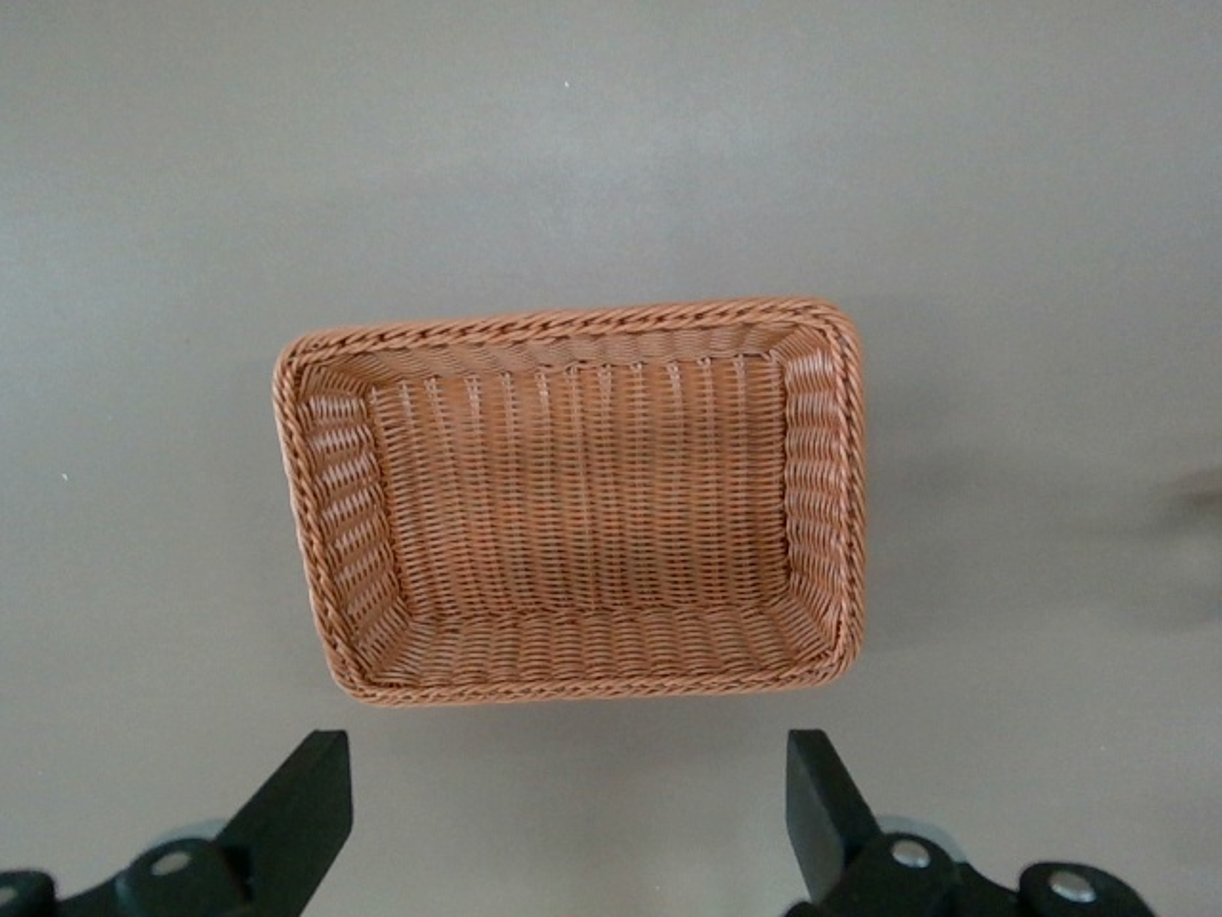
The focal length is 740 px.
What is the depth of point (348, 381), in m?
0.465
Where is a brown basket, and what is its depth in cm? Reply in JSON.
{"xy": [554, 505], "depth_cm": 50.0}
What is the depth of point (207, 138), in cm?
45.7
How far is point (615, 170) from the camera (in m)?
0.454
